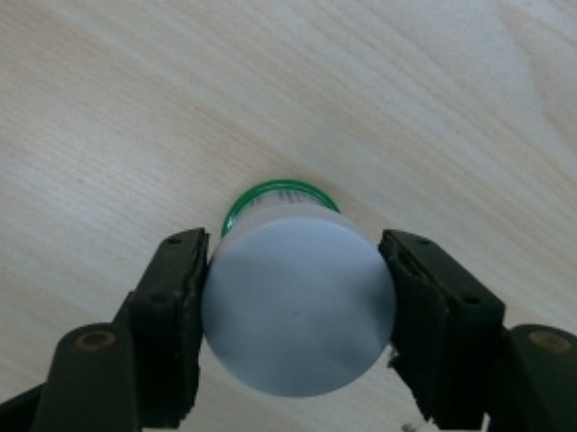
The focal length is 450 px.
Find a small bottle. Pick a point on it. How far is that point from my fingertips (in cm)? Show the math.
Where the fingertips would meet: at (289, 261), depth ≈ 11.2 cm
Small bottle: at (298, 294), depth ≈ 8.2 cm
Forward = object depth − fingertip depth = 8.2 − 11.2 = -3.0 cm
Right of the fingertips ≈ -0.1 cm
Down from the fingertips ≈ 0.4 cm
Distance = √(forward² + right² + down²) = √((-3.0)² + (-0.1)² + 0.4²) = 3.0 cm
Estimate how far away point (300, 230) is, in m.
0.080
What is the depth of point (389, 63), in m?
0.133
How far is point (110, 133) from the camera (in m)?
0.138
